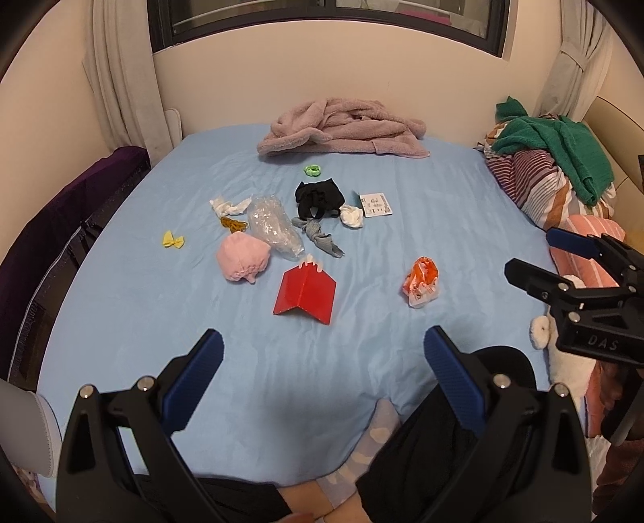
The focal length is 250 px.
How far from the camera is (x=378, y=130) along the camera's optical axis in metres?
0.773

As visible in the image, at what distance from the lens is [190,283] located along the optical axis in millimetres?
464

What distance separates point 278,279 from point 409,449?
0.373 meters

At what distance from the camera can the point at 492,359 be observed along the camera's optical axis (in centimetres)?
27.0

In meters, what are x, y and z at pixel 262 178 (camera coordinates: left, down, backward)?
(0.179, -0.243, -0.681)

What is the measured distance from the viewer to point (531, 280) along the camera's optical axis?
11.5cm

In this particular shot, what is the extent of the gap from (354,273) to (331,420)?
276mm

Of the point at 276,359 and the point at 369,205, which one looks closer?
the point at 276,359

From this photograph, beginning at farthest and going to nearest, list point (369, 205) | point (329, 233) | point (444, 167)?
point (444, 167), point (369, 205), point (329, 233)

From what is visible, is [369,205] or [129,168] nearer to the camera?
[369,205]

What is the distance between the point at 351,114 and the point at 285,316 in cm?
74.7

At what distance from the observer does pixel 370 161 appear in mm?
748

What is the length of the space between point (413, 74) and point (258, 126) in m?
0.701

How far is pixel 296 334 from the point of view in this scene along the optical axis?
40.8cm

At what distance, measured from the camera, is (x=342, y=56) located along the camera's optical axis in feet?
2.337

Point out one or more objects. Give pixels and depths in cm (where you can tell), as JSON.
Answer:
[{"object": "clear plastic bag", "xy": [272, 229]}, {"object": "bed", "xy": [120, 322], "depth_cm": 39.6}, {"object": "cream wall", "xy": [249, 92], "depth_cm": 85.3}, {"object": "red folded card", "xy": [304, 295], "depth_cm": 38.7}, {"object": "pink robe", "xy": [342, 128], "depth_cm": 76.0}]

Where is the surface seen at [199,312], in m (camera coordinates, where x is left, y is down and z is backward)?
(0.239, 0.097, -0.425)

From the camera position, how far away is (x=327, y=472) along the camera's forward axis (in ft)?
0.921
